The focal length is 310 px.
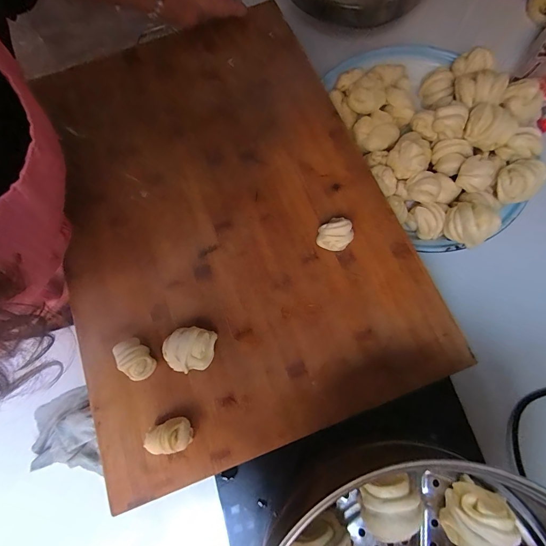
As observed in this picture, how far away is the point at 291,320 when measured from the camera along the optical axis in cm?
35.3

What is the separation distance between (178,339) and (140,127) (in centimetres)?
32.1

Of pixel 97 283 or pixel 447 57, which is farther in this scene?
pixel 447 57

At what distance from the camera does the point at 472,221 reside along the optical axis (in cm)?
37.6

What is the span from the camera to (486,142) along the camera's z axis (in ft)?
1.35

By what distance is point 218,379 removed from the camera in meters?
0.34

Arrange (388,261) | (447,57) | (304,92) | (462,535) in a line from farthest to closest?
(447,57) → (304,92) → (388,261) → (462,535)

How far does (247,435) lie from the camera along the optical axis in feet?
1.06

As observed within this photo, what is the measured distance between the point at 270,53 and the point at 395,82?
7.37 inches

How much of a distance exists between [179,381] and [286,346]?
12.3cm

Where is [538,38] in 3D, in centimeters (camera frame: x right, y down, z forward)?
(41.6, -36.7, 48.0)

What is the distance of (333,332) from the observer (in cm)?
34.9

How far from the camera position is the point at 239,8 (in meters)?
0.46

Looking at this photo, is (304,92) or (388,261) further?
(304,92)

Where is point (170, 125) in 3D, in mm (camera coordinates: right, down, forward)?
(-146, -211, 448)

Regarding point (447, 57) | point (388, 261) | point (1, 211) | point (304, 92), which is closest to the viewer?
point (1, 211)

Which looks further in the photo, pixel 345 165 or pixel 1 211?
pixel 345 165

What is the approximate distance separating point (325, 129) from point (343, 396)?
0.33 metres

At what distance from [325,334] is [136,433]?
0.23 meters

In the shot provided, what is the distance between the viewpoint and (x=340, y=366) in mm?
338

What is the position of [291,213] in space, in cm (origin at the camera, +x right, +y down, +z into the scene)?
(2.3, -7.6, 39.5)

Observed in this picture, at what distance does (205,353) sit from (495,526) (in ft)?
0.89

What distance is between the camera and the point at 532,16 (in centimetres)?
53.6
